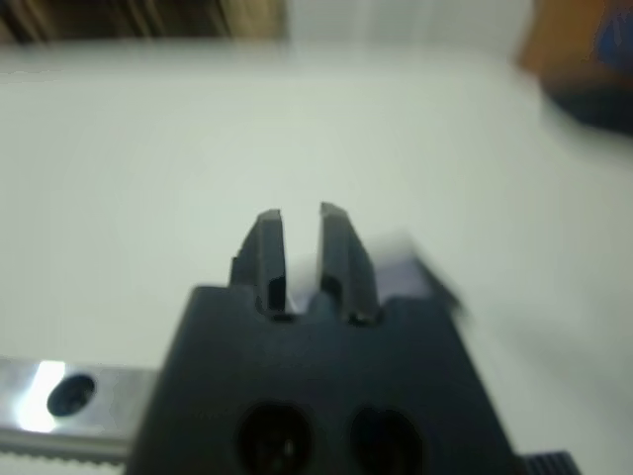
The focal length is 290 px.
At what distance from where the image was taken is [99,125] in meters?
0.329

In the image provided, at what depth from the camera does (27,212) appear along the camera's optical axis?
22.5 cm

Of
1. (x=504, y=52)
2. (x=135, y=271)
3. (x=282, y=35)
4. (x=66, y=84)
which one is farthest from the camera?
(x=282, y=35)

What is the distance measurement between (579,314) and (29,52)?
8.346 ft

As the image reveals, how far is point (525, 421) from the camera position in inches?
5.92

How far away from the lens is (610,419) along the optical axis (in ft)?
0.499

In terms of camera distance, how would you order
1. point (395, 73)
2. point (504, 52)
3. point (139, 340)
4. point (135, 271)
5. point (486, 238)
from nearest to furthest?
point (139, 340) < point (135, 271) < point (486, 238) < point (395, 73) < point (504, 52)

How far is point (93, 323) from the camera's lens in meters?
0.169

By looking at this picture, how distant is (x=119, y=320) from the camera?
0.171 metres

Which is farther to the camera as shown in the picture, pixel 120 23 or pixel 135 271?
pixel 120 23

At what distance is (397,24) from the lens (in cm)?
234.7

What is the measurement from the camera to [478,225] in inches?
10.58

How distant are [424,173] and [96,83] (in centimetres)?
46.1

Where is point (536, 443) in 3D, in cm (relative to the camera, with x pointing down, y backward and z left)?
(10.3, -14.2, -11.9)

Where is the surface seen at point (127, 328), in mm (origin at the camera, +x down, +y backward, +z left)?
(51, -169, 99)

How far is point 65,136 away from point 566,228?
1.688ft

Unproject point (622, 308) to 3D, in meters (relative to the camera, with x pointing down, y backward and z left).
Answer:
(0.052, -0.212, -0.245)

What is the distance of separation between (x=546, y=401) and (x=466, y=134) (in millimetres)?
372

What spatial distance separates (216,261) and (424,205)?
0.664ft

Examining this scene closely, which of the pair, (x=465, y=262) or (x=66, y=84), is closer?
(x=465, y=262)

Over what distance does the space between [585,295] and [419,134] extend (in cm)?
26.9

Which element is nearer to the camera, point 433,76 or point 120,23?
point 433,76

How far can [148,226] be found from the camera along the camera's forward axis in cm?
22.7
